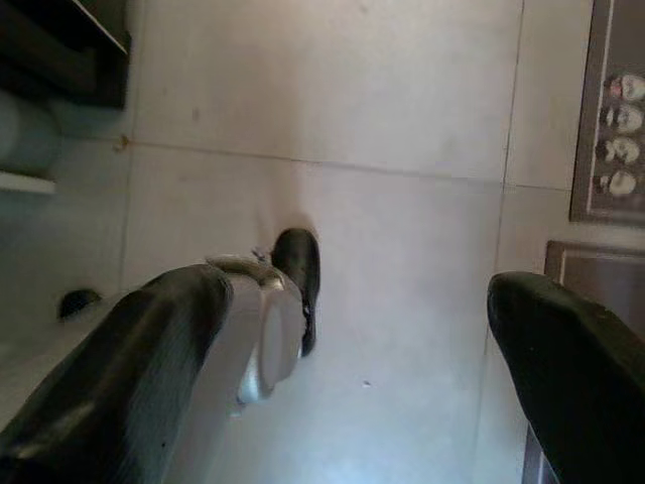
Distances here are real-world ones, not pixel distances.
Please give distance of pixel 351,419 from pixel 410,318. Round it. 7 in
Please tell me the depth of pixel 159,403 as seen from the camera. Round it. 3 in
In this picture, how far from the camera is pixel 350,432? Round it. 25 in
